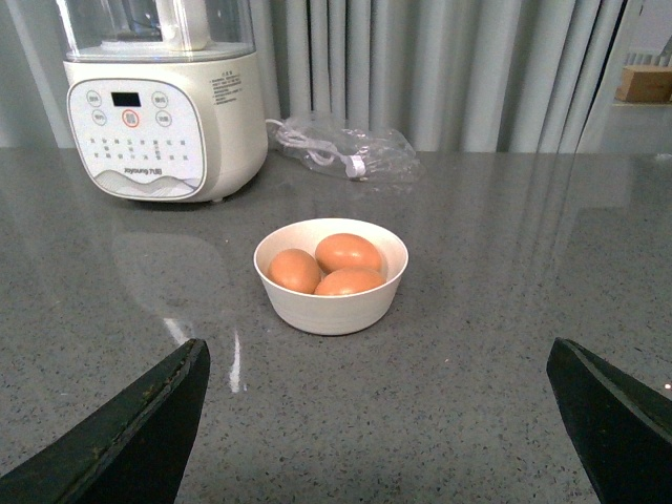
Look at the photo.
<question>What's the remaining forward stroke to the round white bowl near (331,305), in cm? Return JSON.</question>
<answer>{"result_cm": 15.4}</answer>
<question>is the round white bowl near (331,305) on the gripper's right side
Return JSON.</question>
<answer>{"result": false}</answer>
